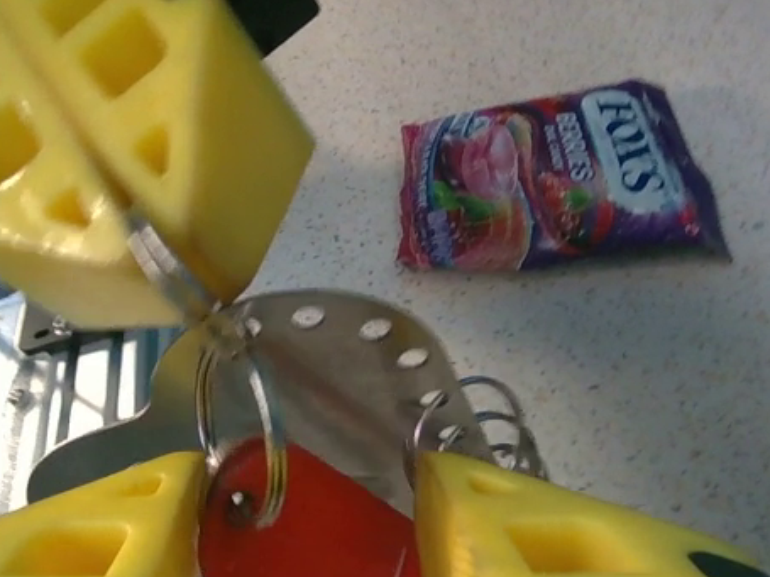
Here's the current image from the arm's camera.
The axial distance from the jaws to the snack packet at <554, 175> is 0.263 m.
Along its own axes, the gripper should go toward the red tag at <308, 547> by 0.000 m left and 0.007 m down.
To be in line with the snack packet at <554, 175>, the fingertips should slide 0.132 m right.
